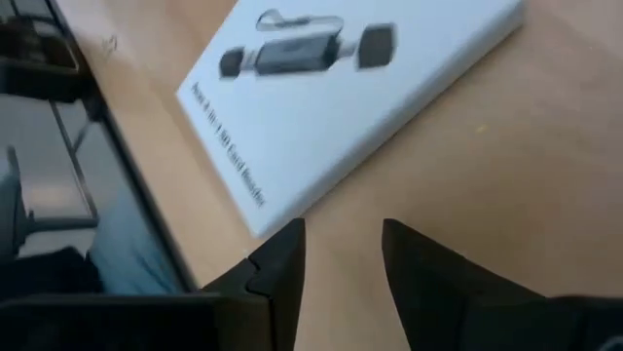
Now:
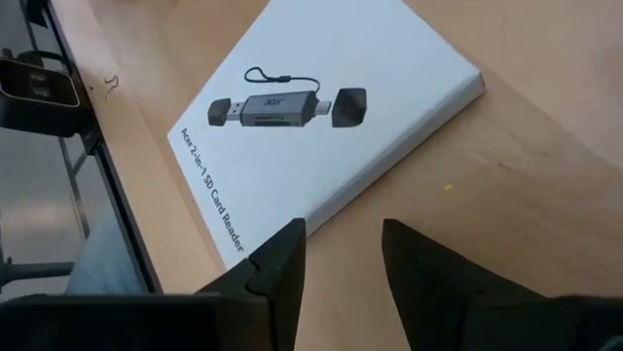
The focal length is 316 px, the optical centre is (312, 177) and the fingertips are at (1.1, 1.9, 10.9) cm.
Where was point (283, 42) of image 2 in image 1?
out of view
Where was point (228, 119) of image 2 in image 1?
[242, 69]
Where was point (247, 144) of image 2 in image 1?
[263, 95]
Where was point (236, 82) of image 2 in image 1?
[249, 27]
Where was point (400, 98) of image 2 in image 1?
[432, 32]
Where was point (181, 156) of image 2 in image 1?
[194, 114]
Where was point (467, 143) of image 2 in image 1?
[505, 81]
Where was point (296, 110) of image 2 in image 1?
[317, 54]
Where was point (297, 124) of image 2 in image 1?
[318, 69]
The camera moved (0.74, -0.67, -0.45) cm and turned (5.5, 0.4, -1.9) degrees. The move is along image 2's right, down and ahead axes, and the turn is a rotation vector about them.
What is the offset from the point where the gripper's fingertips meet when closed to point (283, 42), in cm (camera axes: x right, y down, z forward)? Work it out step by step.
Match in image 1: out of view, so can't triangulate
Depth ≈ 11.9 cm
Right of the camera = (x − centre x) × depth ÷ focal length = (283 − 312) × 11.9 ÷ 316 = -1.1 cm
Down from the camera = (y − centre y) × depth ÷ focal length = (42 − 177) × 11.9 ÷ 316 = -5.1 cm
From the fingertips = (right, down, depth) − fingertips = (-1.1, -5.1, 11.9) − (1.1, 1.9, 10.9) = (-2.2, -7.0, 1.0) cm
Between the fingers? no
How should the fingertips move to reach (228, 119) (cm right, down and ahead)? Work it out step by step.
Match in image 1: (242, 69)
Lens distortion: small
With the camera's turn undone = (242, 69) rotated by (-5.5, -0.4, 1.9) degrees = (245, 100)
Disparity in y = 100 − 119 = -19 px
Pixels from centre = 100 − 177 = -77 px
Depth = (focal length × move down − pixels from centre × move ahead) ÷ disparity = (316 × (-0.67) − (-77) × (-0.45)) ÷ (-19) = (-211.72 − 34.65) ÷ (-19) = -246.37 ÷ (-19) = 13.0 cm
Right of the camera = (x − centre x) × depth ÷ focal length = (228 − 312) × 13.0 ÷ 316 = -3.5 cm
Down from the camera = (y − centre y) × depth ÷ focal length = (119 − 177) × 13.0 ÷ 316 = -2.4 cm
From the fingertips = (right, down, depth) − fingertips = (-3.5, -2.4, 13.0) − (1.1, 1.9, 10.9) = (-4.6, -4.3, 2.1) cm
Between the fingers? no
